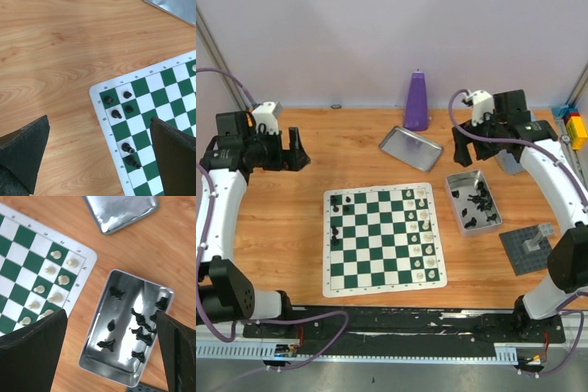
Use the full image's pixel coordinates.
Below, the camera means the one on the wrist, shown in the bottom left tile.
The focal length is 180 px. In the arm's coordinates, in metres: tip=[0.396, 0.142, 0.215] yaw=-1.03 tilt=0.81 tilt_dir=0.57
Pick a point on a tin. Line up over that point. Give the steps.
Tin: at (91, 333)
Spot straight below the gripper: (119, 295)
Offset right in the picture ≈ -0.058 m
Offset up in the picture ≈ -0.076 m
Picture right, in the arm's axes = (cos(yaw), sin(yaw)) = (cos(-1.03), sin(-1.03)) = (0.515, -0.857)
Picture up, in the arm's axes = (-sin(yaw), cos(yaw)) = (0.857, 0.515)
Move = offset right * picture right + offset up * picture up = -0.058 * (0.515, -0.857) + (-0.076) * (0.857, 0.515) = (-0.095, 0.011) m
New position = tip + move = (0.396, 0.142) + (-0.095, 0.011) = (0.301, 0.153) m
Length of the move = sqrt((-0.095)^2 + 0.011^2) = 0.096 m
Already lined up (within 0.02 m)? 0.096 >= 0.02, so no
